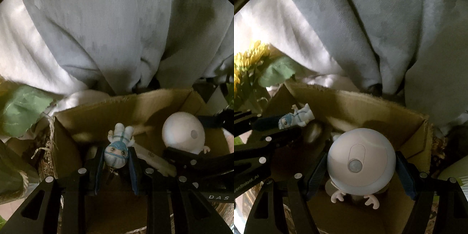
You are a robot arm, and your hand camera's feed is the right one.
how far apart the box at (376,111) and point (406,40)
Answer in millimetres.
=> 98 mm
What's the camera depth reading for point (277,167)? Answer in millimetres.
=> 166 mm
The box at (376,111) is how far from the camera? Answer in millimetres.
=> 133 mm
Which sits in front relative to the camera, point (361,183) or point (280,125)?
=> point (361,183)
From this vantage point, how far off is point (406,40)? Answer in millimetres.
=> 96 mm
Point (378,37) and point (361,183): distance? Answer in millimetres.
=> 160 mm
